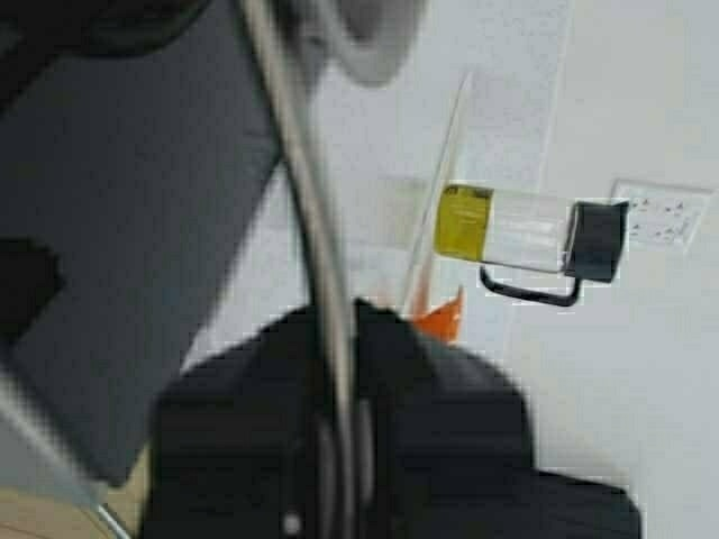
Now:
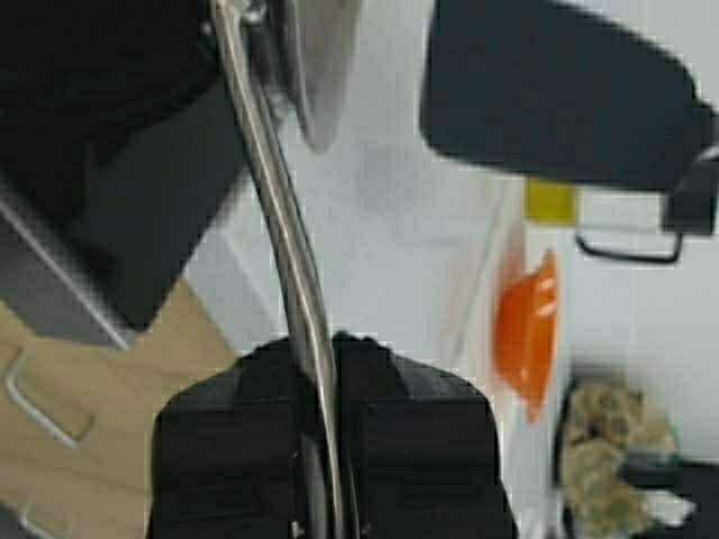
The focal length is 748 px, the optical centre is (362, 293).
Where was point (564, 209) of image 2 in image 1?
[474, 248]
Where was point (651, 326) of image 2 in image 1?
[523, 352]
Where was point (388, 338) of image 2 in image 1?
hidden
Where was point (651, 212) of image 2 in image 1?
[555, 256]
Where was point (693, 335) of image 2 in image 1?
[561, 363]
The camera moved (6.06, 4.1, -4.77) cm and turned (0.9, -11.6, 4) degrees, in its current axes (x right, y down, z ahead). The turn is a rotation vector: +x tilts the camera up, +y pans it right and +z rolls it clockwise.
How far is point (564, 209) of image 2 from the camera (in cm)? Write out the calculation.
In image 1: (474, 248)
Lens distortion: small
Without the rotation = (474, 248) rotated by (-0.9, 11.6, -4) degrees = (632, 244)
Parallax in x = 632 - 564 = 68 px
Pixels from centre = 632 - 362 = 270 px
Depth = (focal length · move right - pixels from centre · move ahead) / parallax = (748 · 6.06 - 270 · (-4.77)) / 68 = (4532.88 - (-1287.9)) / 68 = 5820.78 / 68 = 85.6 cm
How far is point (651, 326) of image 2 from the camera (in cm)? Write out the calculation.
In image 1: (523, 352)
Lens distortion: small
Without the rotation = (523, 352) rotated by (-0.9, 11.6, -4) degrees = (696, 351)
Parallax in x = 696 - 651 = 45 px
Pixels from centre = 696 - 362 = 334 px
Depth = (focal length · move right - pixels from centre · move ahead) / parallax = (748 · 6.06 - 334 · (-4.77)) / 45 = (4532.88 - (-1593.18)) / 45 = 6126.06 / 45 = 136.1 cm
